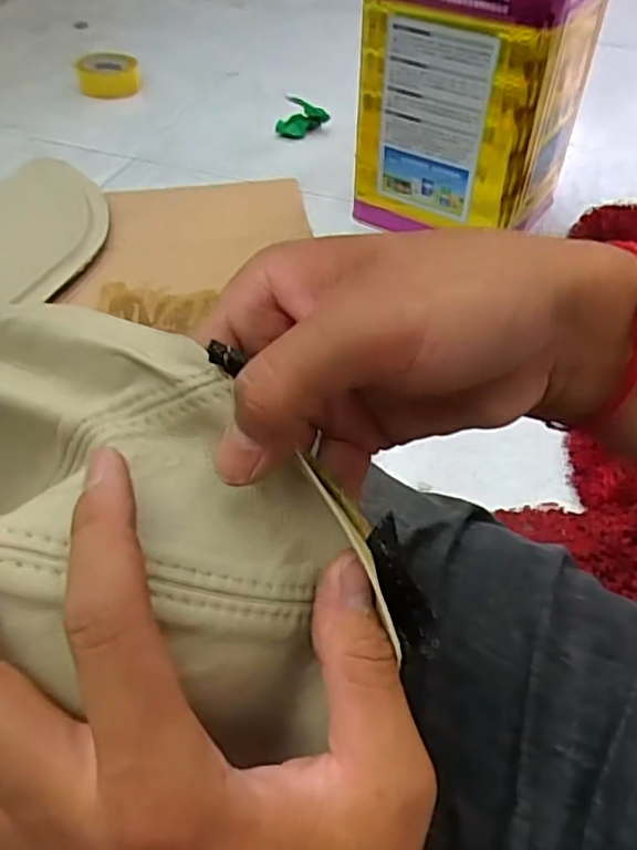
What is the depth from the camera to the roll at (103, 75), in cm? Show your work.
Edges: (77, 75), (140, 75)
True span parallel to the image plane ≈ 12.0 cm
Span in pixels = 140 - 77 = 63 px
Focal length ≈ 680 px
Distance = focal length · true span / span in pixels = 680 · 12.0 / 63 = 129.5 cm
